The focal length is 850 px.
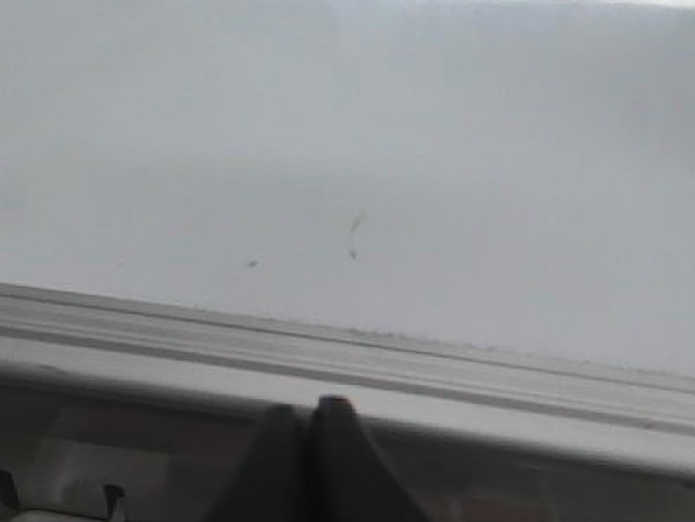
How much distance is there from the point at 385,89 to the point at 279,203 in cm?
3.8

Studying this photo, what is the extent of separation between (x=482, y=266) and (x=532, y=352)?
0.023 meters

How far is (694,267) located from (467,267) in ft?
0.168

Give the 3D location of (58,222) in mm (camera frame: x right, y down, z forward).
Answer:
(-70, -9, 202)

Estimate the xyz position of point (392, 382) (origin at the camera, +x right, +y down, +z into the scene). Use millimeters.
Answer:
(10, 27, 191)

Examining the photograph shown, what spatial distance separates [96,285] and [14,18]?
0.231 ft

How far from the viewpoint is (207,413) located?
0.199m

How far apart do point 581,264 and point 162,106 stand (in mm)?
107

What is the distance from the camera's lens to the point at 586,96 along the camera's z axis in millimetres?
205

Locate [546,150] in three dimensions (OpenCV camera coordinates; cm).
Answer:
(4.7, -2.6, 20.3)

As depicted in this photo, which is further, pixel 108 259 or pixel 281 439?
pixel 108 259

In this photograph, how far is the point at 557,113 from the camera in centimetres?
20.5

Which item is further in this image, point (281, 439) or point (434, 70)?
point (434, 70)

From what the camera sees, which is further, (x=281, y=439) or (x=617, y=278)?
(x=617, y=278)

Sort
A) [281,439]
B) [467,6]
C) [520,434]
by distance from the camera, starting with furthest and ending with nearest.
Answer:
[467,6] > [520,434] > [281,439]

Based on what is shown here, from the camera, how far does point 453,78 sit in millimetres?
206

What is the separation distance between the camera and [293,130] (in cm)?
20.4

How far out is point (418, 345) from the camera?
19.9cm

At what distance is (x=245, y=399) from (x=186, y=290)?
0.030m

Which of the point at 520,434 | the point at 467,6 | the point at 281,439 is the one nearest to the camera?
the point at 281,439

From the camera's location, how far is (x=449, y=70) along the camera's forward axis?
20.7 cm

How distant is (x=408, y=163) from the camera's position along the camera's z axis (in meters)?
0.203

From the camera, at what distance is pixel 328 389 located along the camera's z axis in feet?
0.626
